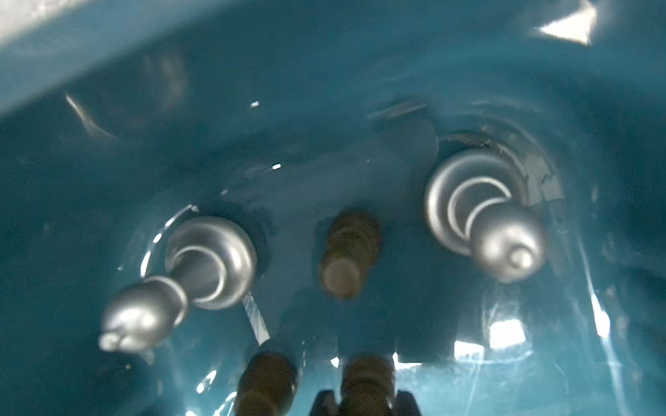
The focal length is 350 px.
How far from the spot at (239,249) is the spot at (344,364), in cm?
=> approximately 4.5 cm
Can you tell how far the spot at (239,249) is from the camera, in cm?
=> approximately 9.6 cm
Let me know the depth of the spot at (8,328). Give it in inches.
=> approximately 3.3 in
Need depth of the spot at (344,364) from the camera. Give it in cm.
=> approximately 10.5 cm
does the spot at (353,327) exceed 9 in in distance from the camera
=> no
